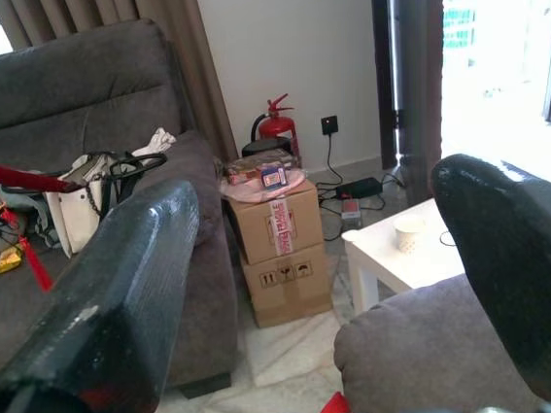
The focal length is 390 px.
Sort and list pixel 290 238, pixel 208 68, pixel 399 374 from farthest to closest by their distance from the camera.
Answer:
pixel 208 68, pixel 290 238, pixel 399 374

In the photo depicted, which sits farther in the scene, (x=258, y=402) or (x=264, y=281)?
(x=264, y=281)

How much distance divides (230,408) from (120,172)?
0.663 meters

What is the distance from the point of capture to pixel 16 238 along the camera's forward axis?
3.149 feet

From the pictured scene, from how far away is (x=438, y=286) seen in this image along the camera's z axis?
451 mm

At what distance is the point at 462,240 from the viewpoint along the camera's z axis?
0.090 m

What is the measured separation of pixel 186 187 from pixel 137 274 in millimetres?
37

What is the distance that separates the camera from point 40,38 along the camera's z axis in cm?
135.9

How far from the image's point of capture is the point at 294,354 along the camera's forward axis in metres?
1.088

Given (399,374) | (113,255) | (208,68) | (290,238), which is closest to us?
(113,255)

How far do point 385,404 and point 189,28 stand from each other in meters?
1.423

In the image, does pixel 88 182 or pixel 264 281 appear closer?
pixel 88 182

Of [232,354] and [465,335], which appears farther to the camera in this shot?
[232,354]

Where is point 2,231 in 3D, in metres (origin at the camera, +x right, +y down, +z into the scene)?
(-0.666, 0.062, 0.936)

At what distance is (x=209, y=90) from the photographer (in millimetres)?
1507

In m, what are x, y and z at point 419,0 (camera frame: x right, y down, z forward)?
(0.363, -0.520, 0.960)

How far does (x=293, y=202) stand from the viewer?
105.2cm

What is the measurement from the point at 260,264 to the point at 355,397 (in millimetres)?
715

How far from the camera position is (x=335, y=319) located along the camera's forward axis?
1170mm

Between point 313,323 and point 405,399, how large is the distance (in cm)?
84.6

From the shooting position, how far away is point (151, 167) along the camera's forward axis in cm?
100.2

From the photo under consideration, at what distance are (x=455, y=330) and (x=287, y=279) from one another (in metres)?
0.770

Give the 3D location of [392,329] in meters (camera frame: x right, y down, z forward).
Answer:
(0.122, 0.129, 0.405)
